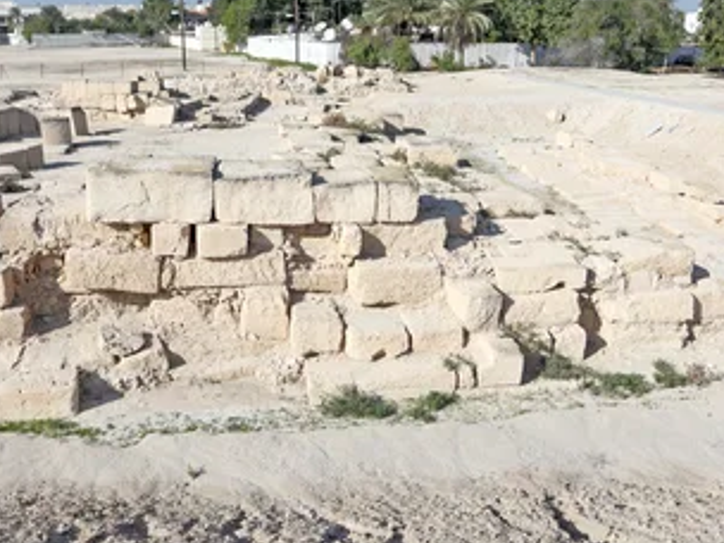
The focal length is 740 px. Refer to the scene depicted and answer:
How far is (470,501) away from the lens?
5.07 metres

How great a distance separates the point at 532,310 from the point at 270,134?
485 inches

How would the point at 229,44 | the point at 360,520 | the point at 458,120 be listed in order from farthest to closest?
the point at 229,44 → the point at 458,120 → the point at 360,520

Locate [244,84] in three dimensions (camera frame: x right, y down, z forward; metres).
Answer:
(-4.73, -7.47, 28.53)

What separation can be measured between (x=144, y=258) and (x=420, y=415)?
2.96 meters

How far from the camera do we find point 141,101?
67.4 feet

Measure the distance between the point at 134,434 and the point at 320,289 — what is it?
2.42 m

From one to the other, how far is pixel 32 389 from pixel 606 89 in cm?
2657

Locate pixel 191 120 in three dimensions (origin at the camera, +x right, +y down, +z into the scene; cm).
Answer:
(-477, -422, 1990)

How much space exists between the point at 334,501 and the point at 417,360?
1.89 m

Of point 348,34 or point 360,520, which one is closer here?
point 360,520

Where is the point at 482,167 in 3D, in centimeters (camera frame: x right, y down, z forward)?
(260, -232, 1646)

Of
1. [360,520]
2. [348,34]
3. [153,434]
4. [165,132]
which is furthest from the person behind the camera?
[348,34]

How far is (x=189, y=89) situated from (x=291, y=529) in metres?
25.2

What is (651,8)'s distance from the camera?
37.6m

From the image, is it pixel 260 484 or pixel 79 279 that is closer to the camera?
pixel 260 484

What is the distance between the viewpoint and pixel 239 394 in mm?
6494

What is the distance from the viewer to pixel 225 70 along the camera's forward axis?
40.1 metres

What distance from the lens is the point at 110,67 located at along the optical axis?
4150 cm

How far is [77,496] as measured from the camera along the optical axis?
4933 mm

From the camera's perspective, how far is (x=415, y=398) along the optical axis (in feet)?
21.1

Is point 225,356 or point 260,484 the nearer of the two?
point 260,484

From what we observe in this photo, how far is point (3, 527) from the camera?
4.37 m
